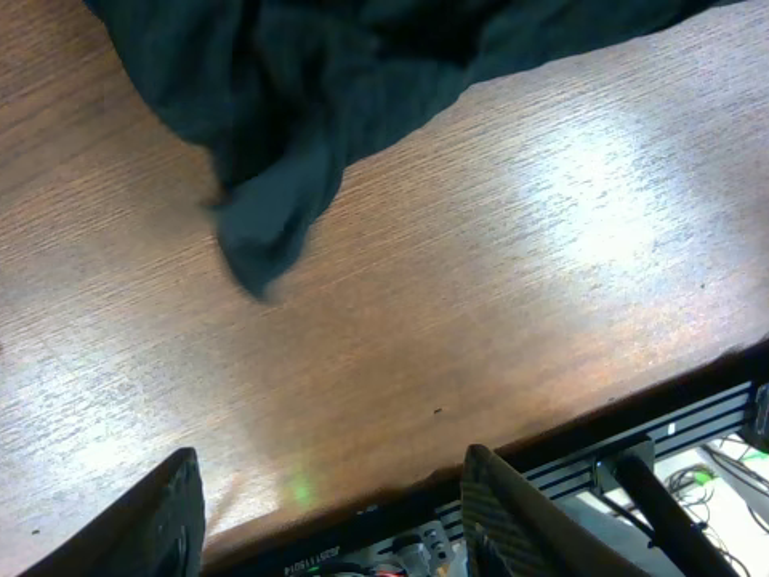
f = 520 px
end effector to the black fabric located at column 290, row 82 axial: 16.0 centimetres
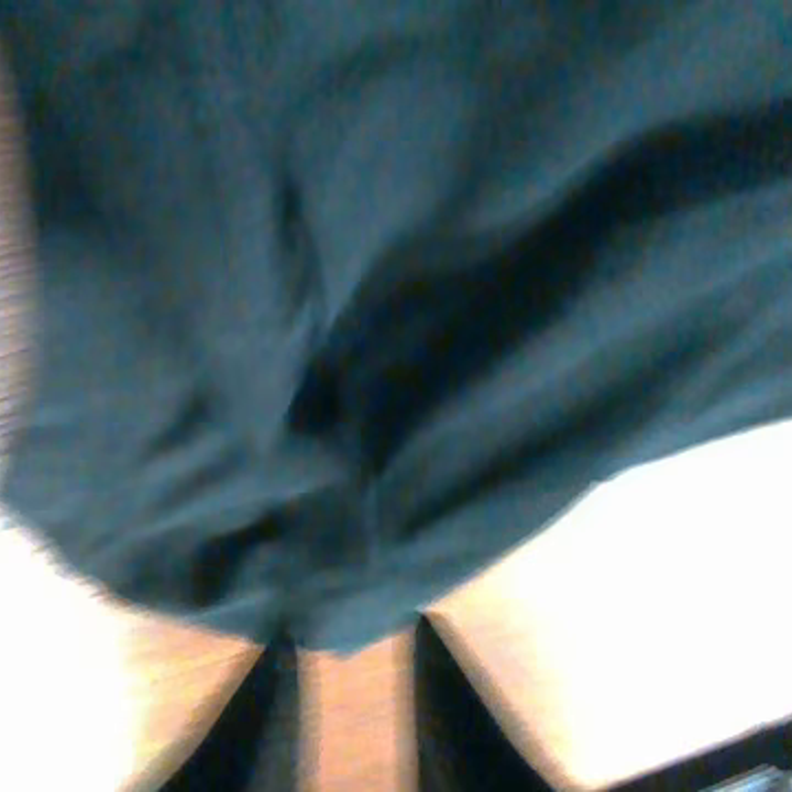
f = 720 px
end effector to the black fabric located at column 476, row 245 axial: 7.5 centimetres
